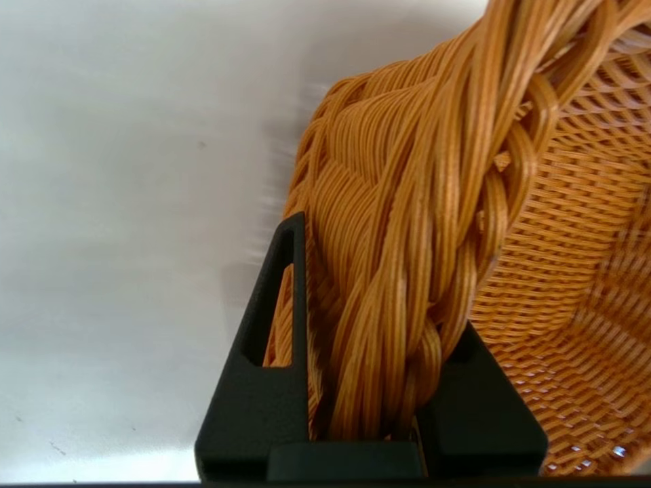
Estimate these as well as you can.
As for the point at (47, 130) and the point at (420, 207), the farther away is the point at (47, 130).
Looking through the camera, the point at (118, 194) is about 5.3 inches away.
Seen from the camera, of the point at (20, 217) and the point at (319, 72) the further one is the point at (319, 72).
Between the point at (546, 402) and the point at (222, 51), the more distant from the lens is the point at (546, 402).
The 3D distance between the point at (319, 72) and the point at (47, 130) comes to 3.3 inches.
